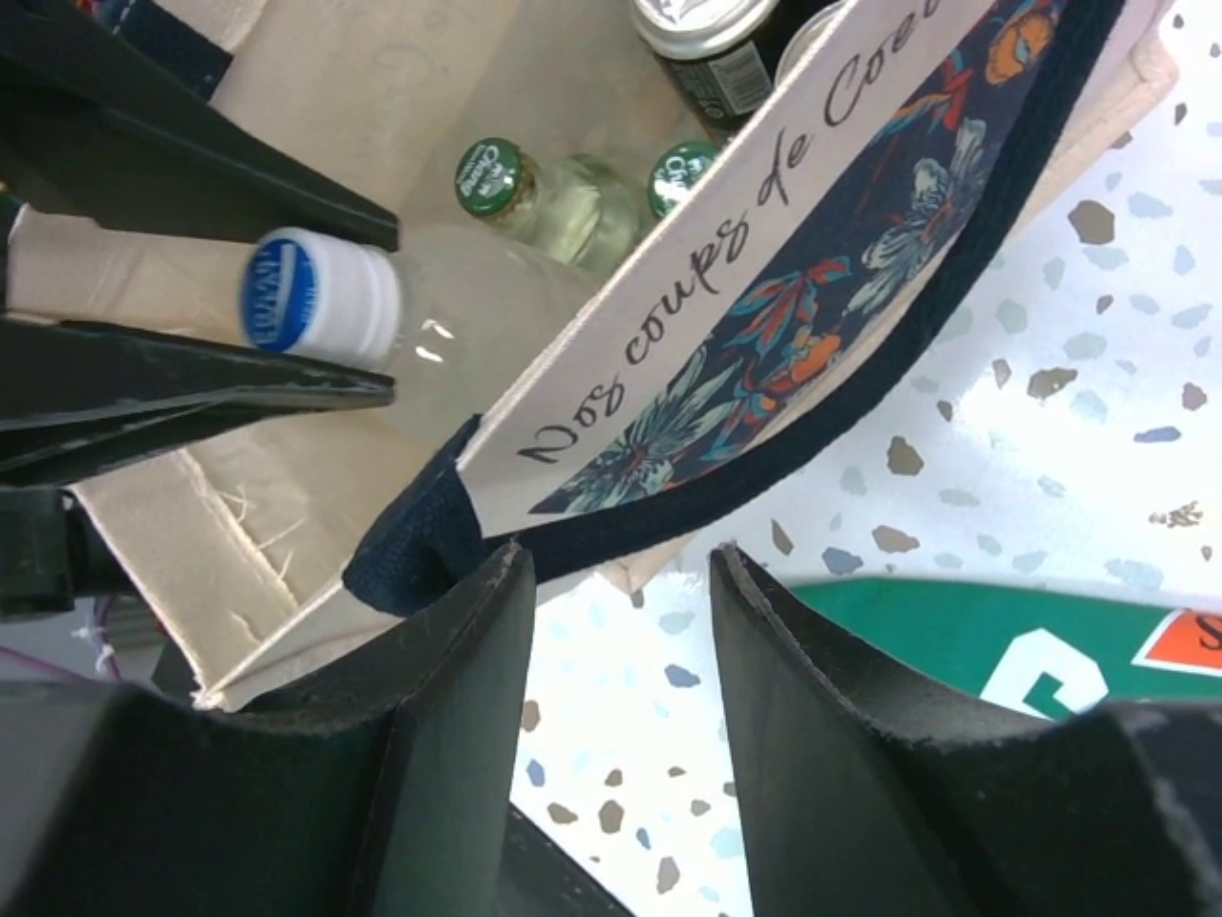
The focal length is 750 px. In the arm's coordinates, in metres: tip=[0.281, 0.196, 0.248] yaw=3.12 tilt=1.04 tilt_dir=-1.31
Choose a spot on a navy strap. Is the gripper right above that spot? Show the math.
Navy strap: pixel (422, 545)
Going straight down, the gripper lands at: (830, 551)
Offset right in the picture ≈ -0.036 m
Offset up in the picture ≈ 0.003 m
Picture right, in the arm's axes = (cos(yaw), sin(yaw)) = (cos(3.12), sin(3.12)) = (-1.000, 0.022)
Picture up, in the arm's axes = (-sin(yaw), cos(yaw)) = (-0.022, -1.000)
Move = offset right × picture right + offset up × picture up = -0.036 × (-1.000, 0.022) + 0.003 × (-0.022, -1.000) = (0.036, -0.004) m
New position = tip + move = (0.281, 0.196) + (0.036, -0.004) = (0.317, 0.192) m
Distance to move = √(0.036² + (-0.004)²) = 0.036 m
Lined up (within 0.02 m)? 0.036 ≥ 0.02, so no
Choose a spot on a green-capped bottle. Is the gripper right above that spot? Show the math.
Green-capped bottle: pixel (569, 209)
Going straight down, the gripper lands at: (830, 551)
Offset right in the picture ≈ -0.063 m
Offset up in the picture ≈ 0.123 m
Picture right, in the arm's axes = (cos(yaw), sin(yaw)) = (cos(3.12), sin(3.12)) = (-1.000, 0.022)
Picture up, in the arm's axes = (-sin(yaw), cos(yaw)) = (-0.022, -1.000)
Move = offset right × picture right + offset up × picture up = -0.063 × (-1.000, 0.022) + 0.123 × (-0.022, -1.000) = (0.060, -0.124) m
New position = tip + move = (0.281, 0.196) + (0.060, -0.124) = (0.341, 0.072) m
Distance to move = √(0.060² + (-0.124)²) = 0.138 m
Lined up (within 0.02 m)? 0.138 ≥ 0.02, so no
